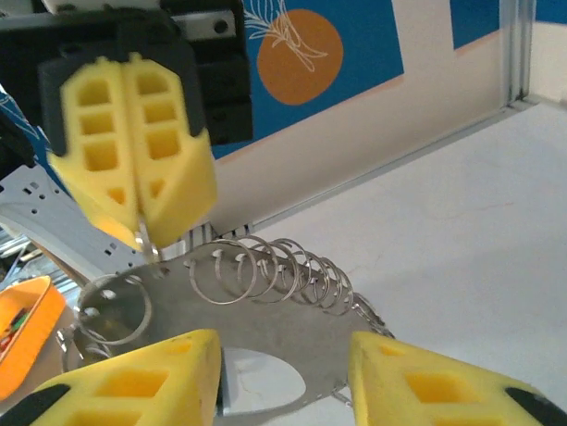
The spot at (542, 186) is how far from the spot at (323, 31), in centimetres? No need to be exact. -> 44 centimetres
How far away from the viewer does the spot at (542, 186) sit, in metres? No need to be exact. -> 0.55 metres
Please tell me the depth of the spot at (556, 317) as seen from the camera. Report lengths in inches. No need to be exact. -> 16 inches
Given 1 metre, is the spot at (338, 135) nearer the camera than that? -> Yes
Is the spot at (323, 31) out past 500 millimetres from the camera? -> Yes
